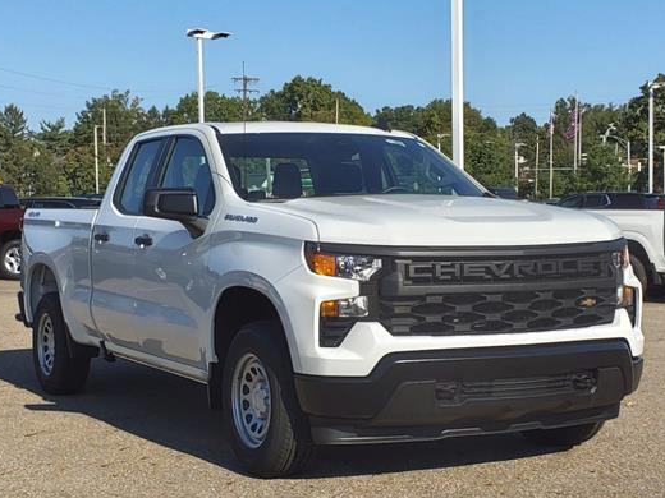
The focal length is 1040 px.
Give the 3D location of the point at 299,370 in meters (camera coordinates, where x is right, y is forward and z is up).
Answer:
(-0.16, 5.13, -0.60)

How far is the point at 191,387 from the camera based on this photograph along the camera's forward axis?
8.74m

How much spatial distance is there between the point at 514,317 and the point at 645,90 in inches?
2251

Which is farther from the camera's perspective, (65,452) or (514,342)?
(65,452)

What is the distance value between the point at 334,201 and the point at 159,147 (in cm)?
181

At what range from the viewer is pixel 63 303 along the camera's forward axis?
8.15 metres

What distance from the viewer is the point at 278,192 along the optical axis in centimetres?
618

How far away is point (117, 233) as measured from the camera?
23.6 feet

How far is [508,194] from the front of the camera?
743 cm

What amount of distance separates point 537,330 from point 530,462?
1.06 m

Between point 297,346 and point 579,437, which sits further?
point 579,437

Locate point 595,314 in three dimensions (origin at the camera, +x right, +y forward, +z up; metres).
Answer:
(1.37, 5.44, -0.34)

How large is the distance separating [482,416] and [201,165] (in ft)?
8.24

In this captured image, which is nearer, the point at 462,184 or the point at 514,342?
the point at 514,342

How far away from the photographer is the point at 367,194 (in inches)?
250

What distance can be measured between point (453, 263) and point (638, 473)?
65.0 inches

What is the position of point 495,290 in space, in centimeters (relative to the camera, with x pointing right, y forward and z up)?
(80, 514, -20)

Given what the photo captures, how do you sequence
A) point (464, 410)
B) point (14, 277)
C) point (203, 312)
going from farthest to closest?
point (14, 277) → point (203, 312) → point (464, 410)

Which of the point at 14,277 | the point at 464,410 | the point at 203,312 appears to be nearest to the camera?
the point at 464,410

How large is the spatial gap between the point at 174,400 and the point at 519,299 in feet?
12.6

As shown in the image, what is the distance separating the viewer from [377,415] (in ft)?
16.5

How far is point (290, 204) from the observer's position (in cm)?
579

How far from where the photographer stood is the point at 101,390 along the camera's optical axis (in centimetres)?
881
